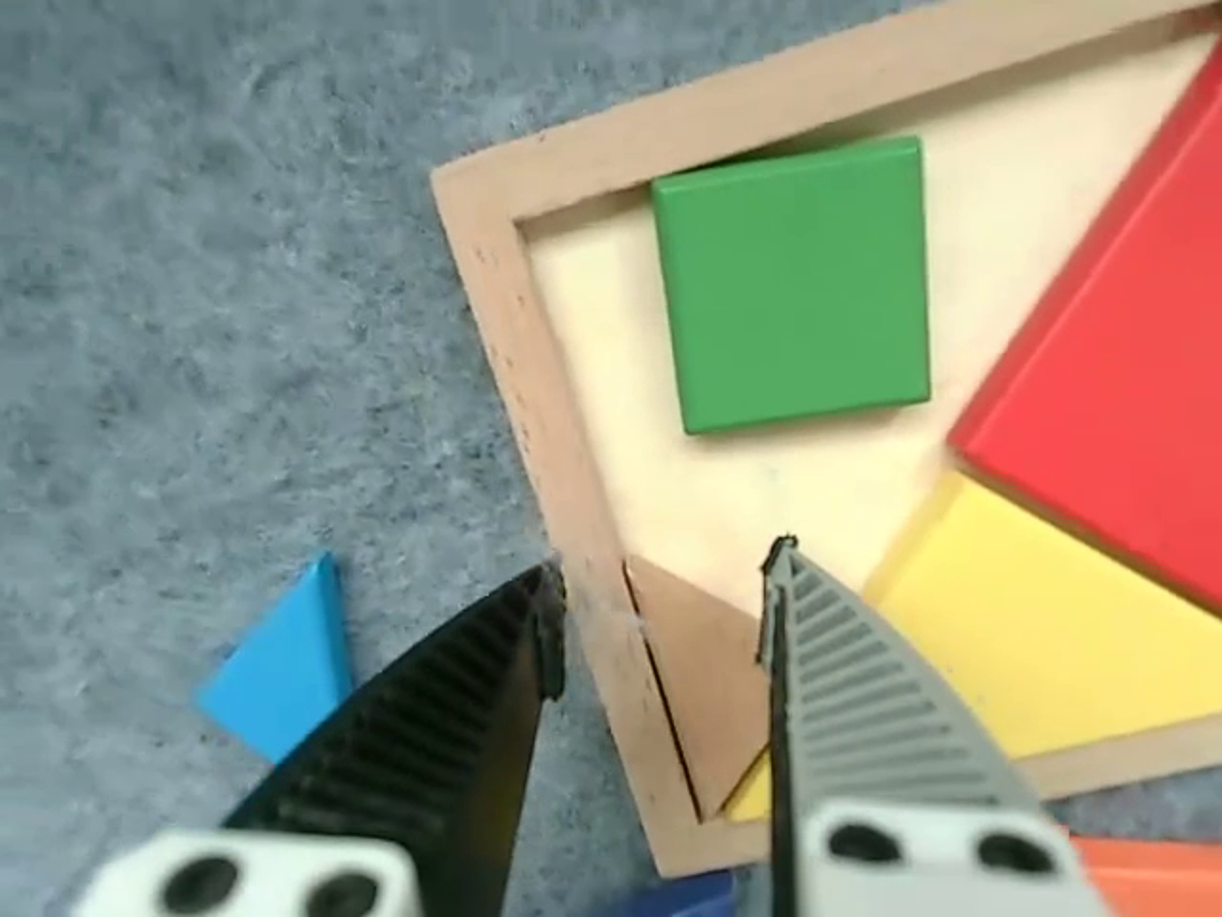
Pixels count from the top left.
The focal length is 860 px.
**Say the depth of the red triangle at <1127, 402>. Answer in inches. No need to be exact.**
5

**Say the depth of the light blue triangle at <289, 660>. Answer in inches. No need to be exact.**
6

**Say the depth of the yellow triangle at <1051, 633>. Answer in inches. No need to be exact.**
5

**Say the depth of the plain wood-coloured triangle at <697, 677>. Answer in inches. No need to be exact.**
5

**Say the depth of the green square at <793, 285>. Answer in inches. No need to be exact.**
5

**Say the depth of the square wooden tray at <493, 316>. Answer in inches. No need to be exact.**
5

